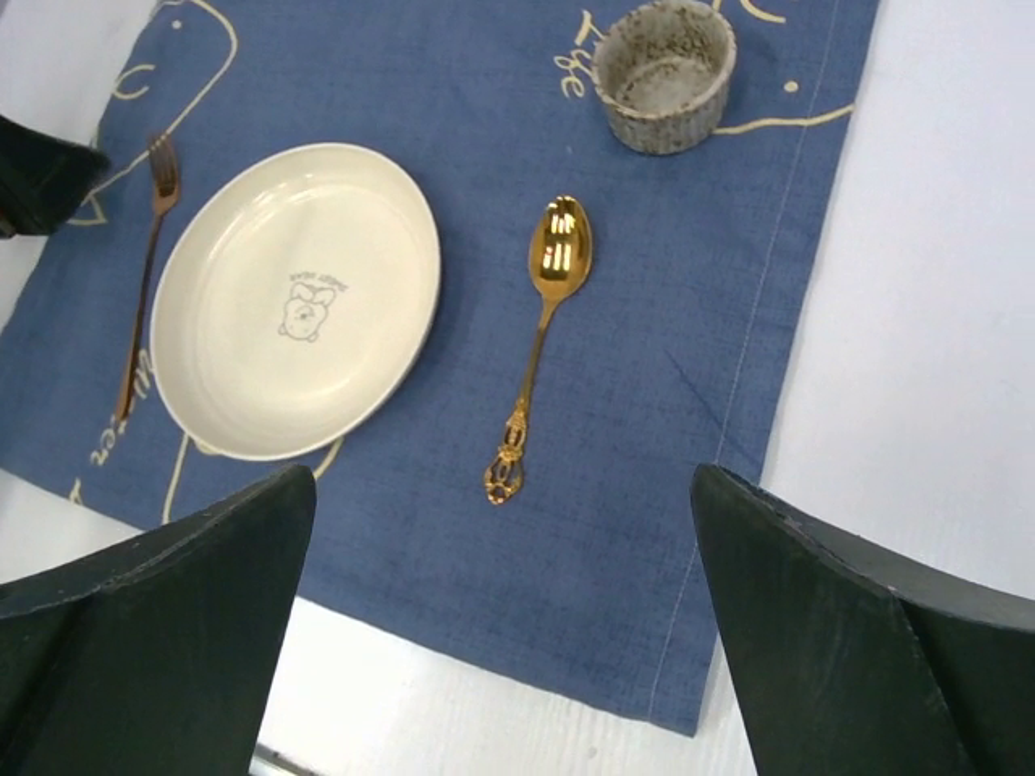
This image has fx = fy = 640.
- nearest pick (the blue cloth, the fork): The blue cloth
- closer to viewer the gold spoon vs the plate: The gold spoon
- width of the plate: 20.0 centimeters
